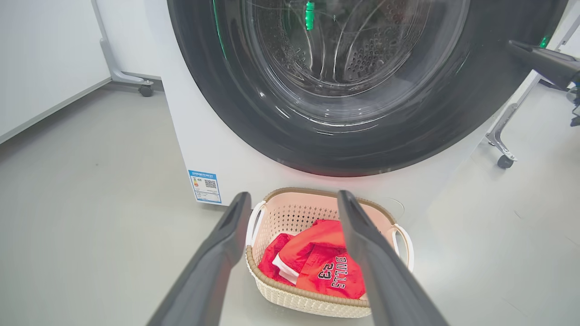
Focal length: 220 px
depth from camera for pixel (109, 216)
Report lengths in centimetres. ~47.2 centimetres
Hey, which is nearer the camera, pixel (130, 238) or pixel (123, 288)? Pixel (123, 288)
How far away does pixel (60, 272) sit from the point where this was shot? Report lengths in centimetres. ~37.2 centimetres
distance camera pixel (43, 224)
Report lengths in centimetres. ~42.3 centimetres
